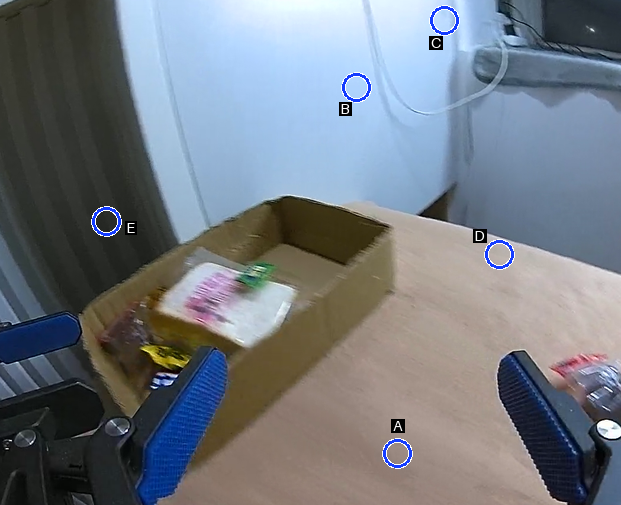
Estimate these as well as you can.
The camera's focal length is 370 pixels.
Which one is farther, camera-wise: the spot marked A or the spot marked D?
the spot marked D
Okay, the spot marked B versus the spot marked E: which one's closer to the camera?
the spot marked E
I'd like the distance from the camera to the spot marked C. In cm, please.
about 60.0 cm
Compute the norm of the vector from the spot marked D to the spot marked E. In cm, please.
about 46.8 cm
